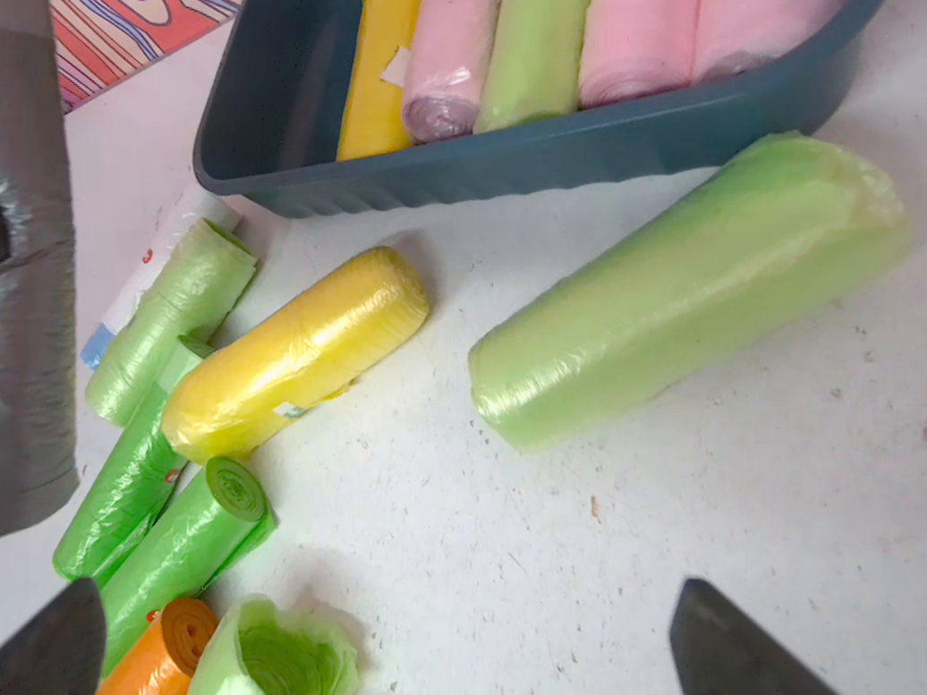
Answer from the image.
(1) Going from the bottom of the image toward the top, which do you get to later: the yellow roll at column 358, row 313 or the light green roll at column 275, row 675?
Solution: the yellow roll
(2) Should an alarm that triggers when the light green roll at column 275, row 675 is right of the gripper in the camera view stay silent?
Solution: yes
